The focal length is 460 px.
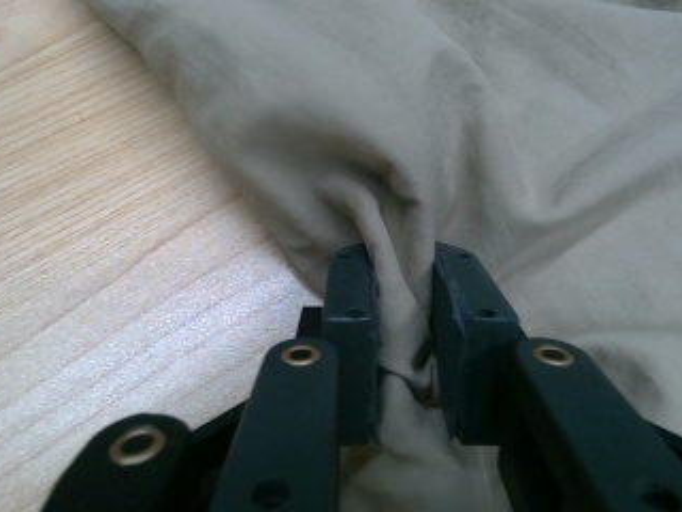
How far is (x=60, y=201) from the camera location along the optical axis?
124 millimetres

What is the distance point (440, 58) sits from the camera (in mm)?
114

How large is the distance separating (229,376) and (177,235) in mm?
39

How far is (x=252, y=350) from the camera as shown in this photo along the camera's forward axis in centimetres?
10.9

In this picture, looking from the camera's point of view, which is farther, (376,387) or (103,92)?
(103,92)

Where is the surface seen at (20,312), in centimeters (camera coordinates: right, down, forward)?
(-7.6, 1.3, 11.1)

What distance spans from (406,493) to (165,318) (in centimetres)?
6.7

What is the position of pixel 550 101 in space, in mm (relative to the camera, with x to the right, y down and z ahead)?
(58, -42, 125)

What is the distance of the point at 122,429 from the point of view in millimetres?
62

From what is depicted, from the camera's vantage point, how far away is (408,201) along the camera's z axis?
99 mm

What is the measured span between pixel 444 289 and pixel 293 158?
4.3cm

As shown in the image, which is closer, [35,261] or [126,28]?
[35,261]

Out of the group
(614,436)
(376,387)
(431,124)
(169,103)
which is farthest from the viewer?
(169,103)

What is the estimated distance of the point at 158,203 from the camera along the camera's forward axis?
0.125 metres

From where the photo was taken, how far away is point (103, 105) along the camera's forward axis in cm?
13.8

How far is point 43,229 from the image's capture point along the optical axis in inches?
4.73

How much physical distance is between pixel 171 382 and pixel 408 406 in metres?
0.054

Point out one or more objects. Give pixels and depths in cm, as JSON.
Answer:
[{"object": "beige shorts", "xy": [563, 161], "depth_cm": 11.4}]
